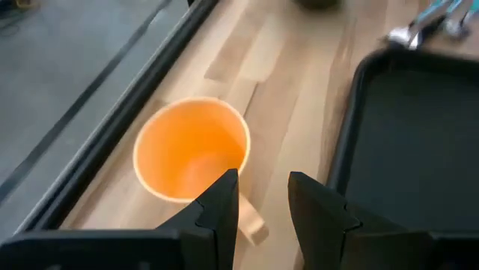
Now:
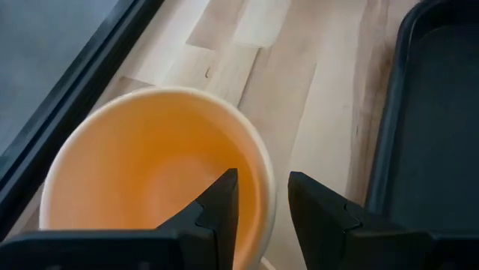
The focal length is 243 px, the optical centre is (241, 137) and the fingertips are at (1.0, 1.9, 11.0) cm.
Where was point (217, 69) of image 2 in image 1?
[227, 96]
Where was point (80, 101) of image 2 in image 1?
[130, 112]
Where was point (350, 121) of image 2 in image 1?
[321, 136]
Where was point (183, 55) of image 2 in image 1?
[202, 86]
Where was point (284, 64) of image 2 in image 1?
[275, 94]
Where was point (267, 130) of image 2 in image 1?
[261, 141]
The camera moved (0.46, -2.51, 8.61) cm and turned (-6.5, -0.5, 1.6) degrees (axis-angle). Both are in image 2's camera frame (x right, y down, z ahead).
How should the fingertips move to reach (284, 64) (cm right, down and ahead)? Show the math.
Same point in image 1: (275, 94)
Lens distortion: small
Without the rotation = (275, 94) rotated by (6.5, 0.5, -1.6) degrees = (276, 64)
Parallax in x = 276 - 284 = -8 px, too small to triangulate
Depth by eye: about 25.2 cm
Right of the camera = (x - centre x) * depth / focal length = (284 - 241) * 25.2 / 243 = 4.5 cm
Down from the camera = (y - centre y) * depth / focal length = (64 - 137) * 25.2 / 243 = -7.6 cm
From the fingertips = (right, down, depth) - fingertips = (4.5, -7.6, 25.2) - (1.0, 1.9, 11.0) = (3.5, -9.5, 14.2) cm
Is that point where the fingertips would close? no
